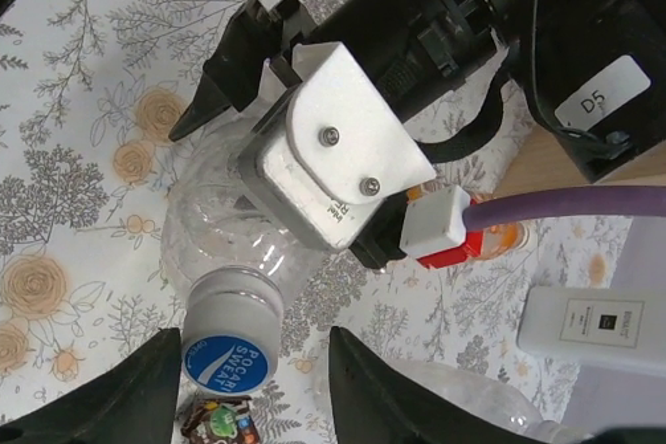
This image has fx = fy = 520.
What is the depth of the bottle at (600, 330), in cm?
52.7
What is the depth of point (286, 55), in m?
0.203
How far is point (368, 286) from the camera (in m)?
0.470
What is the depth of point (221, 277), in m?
0.160
